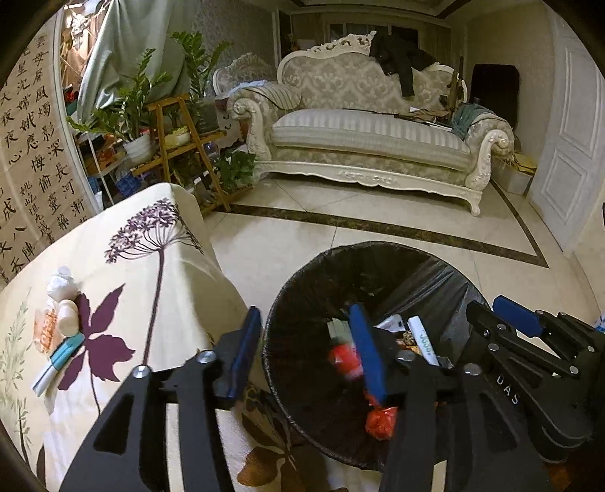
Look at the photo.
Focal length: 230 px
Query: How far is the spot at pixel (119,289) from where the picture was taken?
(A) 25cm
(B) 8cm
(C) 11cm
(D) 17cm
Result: D
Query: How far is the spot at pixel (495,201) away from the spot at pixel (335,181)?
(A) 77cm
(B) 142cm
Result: B
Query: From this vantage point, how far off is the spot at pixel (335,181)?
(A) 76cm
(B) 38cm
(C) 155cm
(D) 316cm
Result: C
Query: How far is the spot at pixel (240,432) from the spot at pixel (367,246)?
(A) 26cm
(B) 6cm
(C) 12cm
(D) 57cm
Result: A
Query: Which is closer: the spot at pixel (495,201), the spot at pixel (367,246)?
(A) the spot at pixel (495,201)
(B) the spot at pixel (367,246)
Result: B
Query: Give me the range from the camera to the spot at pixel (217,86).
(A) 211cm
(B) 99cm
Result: A
